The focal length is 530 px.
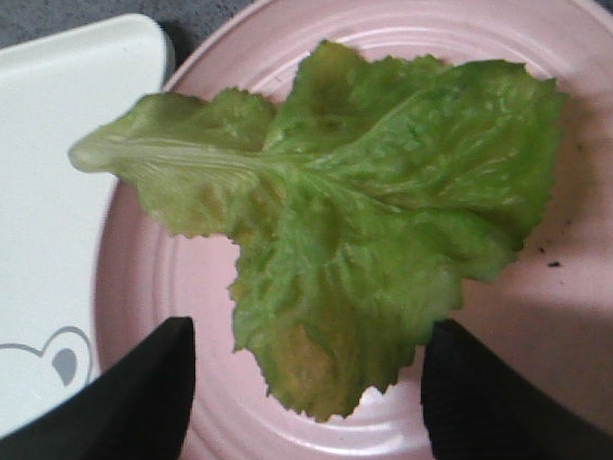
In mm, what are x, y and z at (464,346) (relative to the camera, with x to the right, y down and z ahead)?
(30, 22, 103)

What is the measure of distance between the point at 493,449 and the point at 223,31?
182 millimetres

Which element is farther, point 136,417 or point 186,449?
point 186,449

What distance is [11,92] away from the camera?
12.68 inches

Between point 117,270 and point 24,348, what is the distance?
0.278ft

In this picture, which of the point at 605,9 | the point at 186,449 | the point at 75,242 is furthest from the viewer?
the point at 75,242

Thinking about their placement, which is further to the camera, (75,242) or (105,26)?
(105,26)

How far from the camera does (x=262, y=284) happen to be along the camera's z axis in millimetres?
156

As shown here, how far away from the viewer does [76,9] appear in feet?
1.065

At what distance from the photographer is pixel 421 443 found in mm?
157

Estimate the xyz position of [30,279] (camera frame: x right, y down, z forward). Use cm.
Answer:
(-13.7, 2.4, 26.9)

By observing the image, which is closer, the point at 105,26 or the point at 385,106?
the point at 385,106

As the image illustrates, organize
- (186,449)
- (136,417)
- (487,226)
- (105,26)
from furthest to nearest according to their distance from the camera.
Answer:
(105,26), (186,449), (487,226), (136,417)

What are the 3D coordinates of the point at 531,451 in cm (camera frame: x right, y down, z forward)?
(2.9, 2.9, 7.0)

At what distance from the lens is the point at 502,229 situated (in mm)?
140

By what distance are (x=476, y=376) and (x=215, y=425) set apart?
12.1 centimetres

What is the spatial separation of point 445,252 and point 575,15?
7.8 cm

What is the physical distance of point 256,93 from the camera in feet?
0.696

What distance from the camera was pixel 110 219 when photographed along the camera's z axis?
0.213 meters

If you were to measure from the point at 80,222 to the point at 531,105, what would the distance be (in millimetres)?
210

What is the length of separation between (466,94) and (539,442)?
0.327 feet

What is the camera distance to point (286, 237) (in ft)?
0.532

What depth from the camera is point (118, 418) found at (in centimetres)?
7.7
